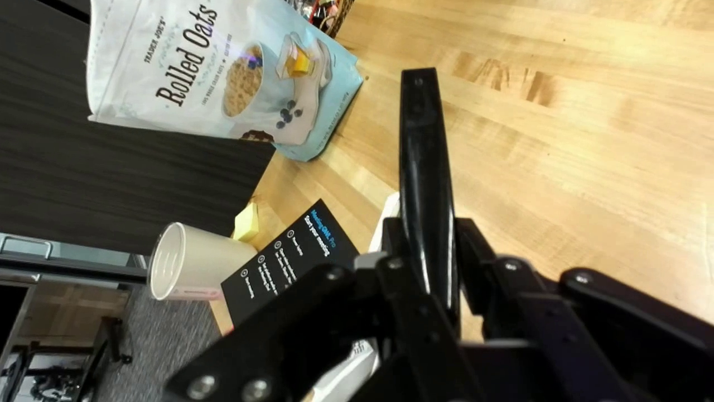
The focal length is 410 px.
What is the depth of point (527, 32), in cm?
36.9
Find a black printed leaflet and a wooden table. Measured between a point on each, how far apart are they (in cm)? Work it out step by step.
Black printed leaflet: pixel (295, 257), depth ≈ 48.9 cm
Wooden table: pixel (585, 167), depth ≈ 30.4 cm
Offset across the image ≈ 26.0 cm
Depth offset = 48.9 - 30.4 = 18.5 cm
Distance = sqrt(offset across the image^2 + depth offset^2) = sqrt(26.0^2 + 18.5^2) = 31.9 cm
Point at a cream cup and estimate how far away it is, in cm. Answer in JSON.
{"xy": [209, 264], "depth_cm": 52.2}
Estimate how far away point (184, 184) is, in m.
0.831
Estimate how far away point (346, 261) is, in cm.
44.8
